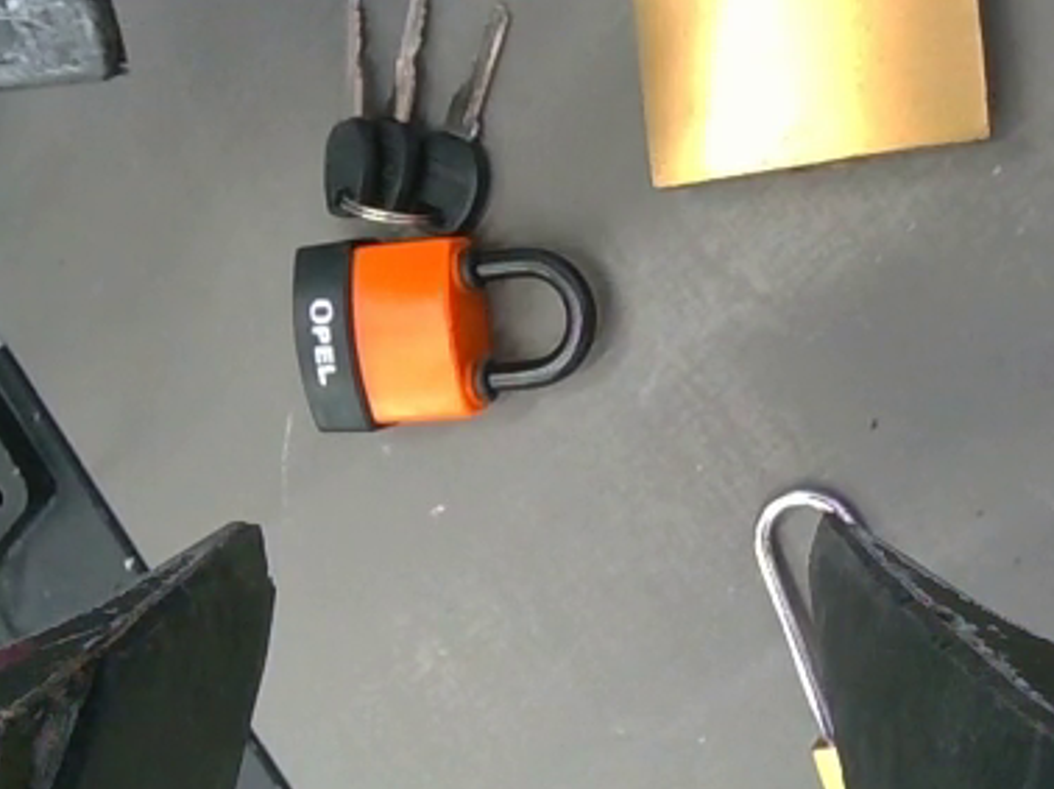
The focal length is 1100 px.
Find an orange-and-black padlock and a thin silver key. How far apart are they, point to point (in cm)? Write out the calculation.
Orange-and-black padlock: pixel (388, 316), depth ≈ 25.2 cm
Thin silver key: pixel (469, 101), depth ≈ 25.7 cm
Gap across the image ≈ 5.4 cm
Depth gap = 25.7 - 25.2 = 0.5 cm
Straight-line distance = √(gap across the image² + depth gap²) = √(5.4² + 0.5²) = 5.4 cm
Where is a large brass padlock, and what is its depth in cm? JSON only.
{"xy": [810, 23], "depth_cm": 20.4}
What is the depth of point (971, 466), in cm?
22.1
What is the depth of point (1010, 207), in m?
0.210
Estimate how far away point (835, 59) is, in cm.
20.3
